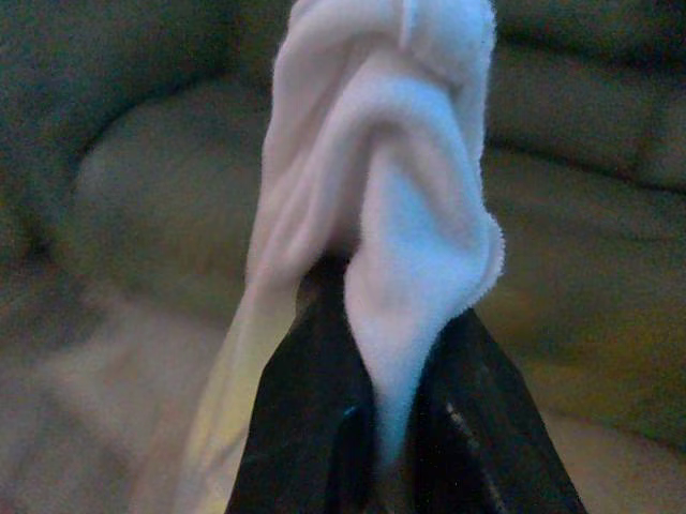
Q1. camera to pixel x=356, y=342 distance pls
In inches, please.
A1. It's roughly 2.4 inches from the lens.

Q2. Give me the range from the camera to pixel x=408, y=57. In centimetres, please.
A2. 6.1 centimetres or so.

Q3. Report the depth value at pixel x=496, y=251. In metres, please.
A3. Maybe 0.065 metres.

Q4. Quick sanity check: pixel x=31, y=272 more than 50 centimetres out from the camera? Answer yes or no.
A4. yes

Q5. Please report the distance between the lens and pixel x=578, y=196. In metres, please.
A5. 0.854 metres from the camera.

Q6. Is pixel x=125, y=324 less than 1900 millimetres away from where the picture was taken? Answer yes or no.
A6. yes

